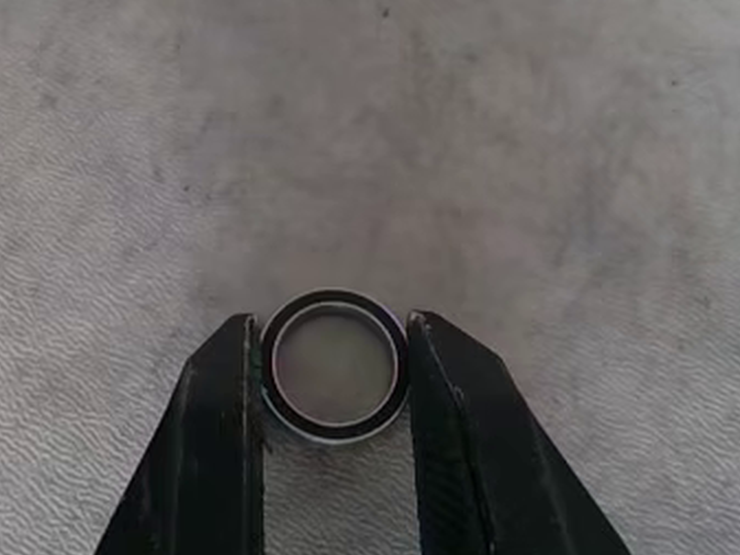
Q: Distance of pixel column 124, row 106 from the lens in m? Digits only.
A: 0.126
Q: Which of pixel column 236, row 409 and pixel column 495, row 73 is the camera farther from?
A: pixel column 495, row 73
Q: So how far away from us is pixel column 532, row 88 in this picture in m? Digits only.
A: 0.137
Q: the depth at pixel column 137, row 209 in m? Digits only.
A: 0.122
